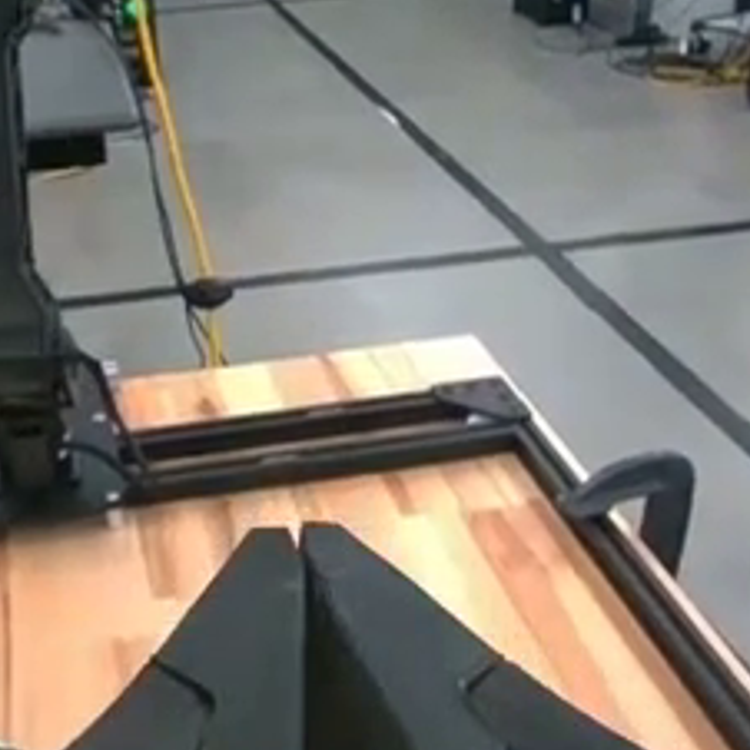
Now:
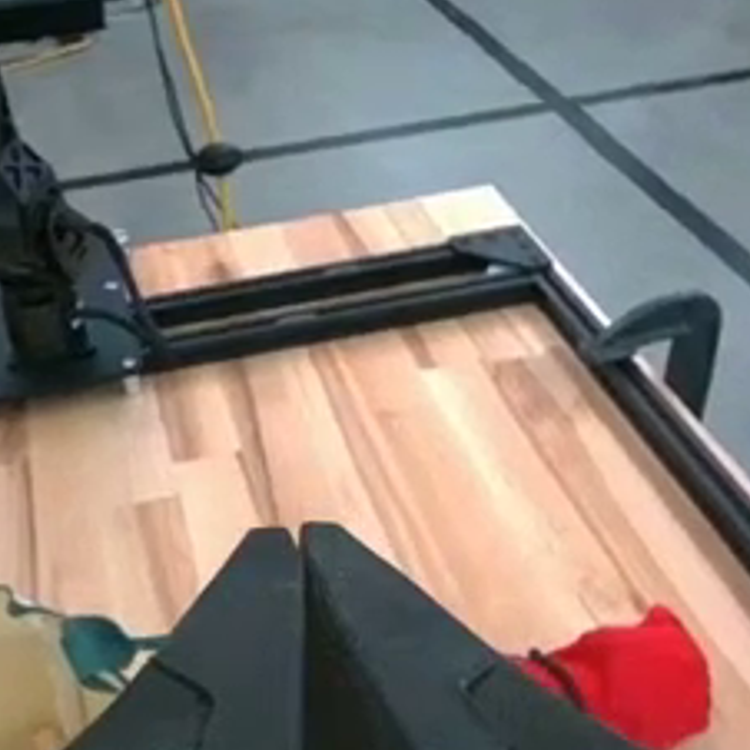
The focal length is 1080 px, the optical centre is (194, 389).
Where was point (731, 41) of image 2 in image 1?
[706, 197]
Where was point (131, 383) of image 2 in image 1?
[114, 516]
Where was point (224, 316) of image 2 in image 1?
[208, 454]
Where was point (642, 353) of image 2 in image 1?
[617, 509]
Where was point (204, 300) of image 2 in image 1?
[189, 436]
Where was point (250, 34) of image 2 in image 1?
[244, 168]
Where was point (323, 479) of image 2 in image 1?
hidden
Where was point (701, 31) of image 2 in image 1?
[678, 186]
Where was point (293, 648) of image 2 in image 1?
on the gripper
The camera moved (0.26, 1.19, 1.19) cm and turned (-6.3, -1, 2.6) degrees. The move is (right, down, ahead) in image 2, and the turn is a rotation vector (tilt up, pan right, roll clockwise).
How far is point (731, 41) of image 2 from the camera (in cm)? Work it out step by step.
Match in image 1: (706, 197)
Lens distortion: small
With the camera's turn undone = (706, 197) rotated by (6.3, 1, -2.6) degrees = (731, 45)
Shift in y = 45 - 41 = 4 px, too small to triangulate
Depth ≈ 323.3 cm
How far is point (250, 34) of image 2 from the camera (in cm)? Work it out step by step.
Match in image 1: (244, 168)
Lens distortion: small
With the camera's turn undone = (244, 168) rotated by (6.3, 1, -2.6) degrees = (252, 38)
Shift in y = 38 - 34 = 4 px, too small to triangulate
Depth ≈ 372.9 cm
